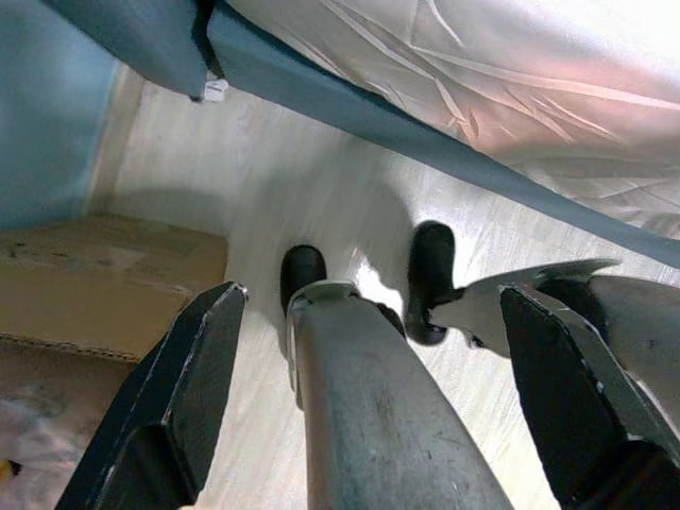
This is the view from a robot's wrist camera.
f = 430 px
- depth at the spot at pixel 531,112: 32.3 centimeters
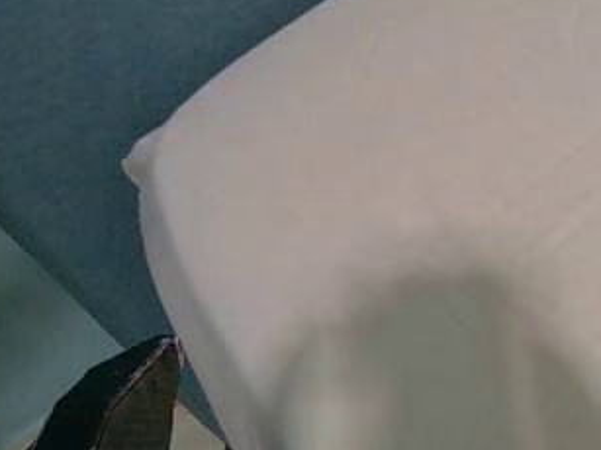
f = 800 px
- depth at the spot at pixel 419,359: 23.4 centimeters
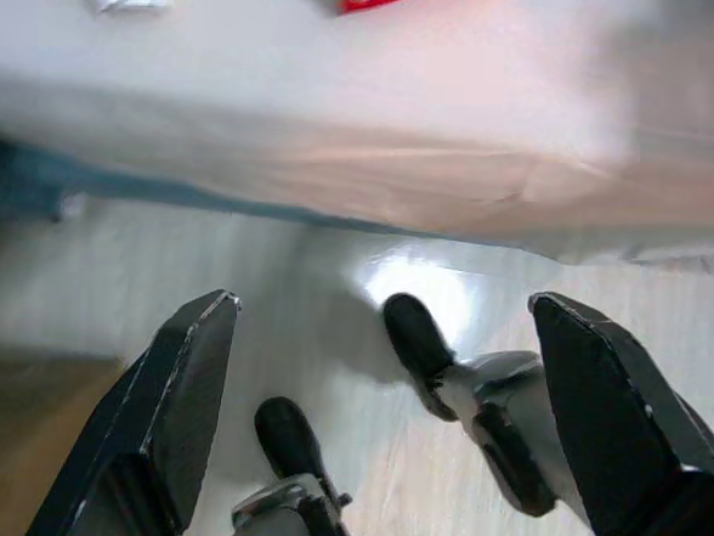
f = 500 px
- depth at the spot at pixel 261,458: 68.0 centimeters
